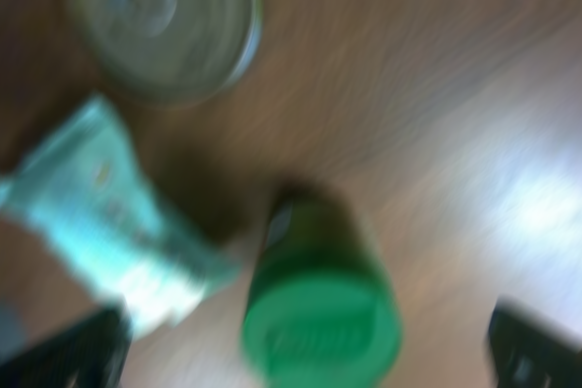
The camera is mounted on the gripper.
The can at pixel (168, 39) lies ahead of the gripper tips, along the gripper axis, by 4 inches.
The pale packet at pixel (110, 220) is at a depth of 7 inches.
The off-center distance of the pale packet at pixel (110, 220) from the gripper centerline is 4 inches left.
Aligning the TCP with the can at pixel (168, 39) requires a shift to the left.
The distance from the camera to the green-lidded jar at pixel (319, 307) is 5 inches.
